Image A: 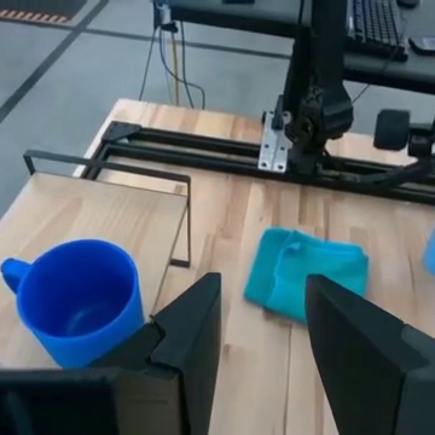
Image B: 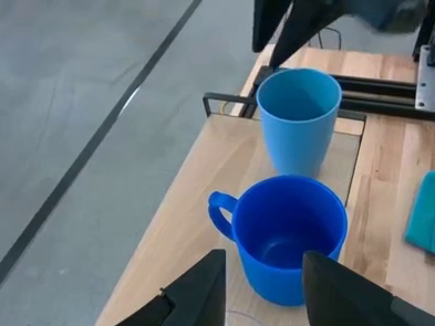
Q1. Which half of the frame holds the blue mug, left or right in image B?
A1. right

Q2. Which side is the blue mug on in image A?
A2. left

